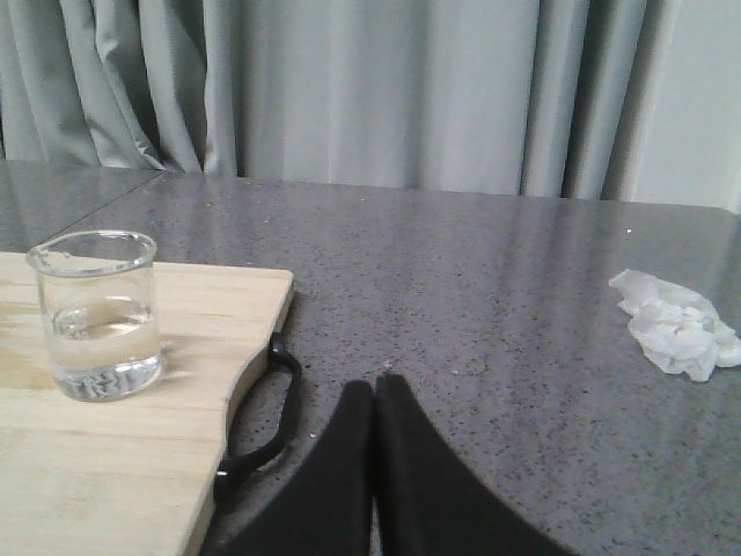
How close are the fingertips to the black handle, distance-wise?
Around 14.6 centimeters
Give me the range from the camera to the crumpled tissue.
Around 34.0 centimeters
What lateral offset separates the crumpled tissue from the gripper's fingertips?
18.2 centimeters right
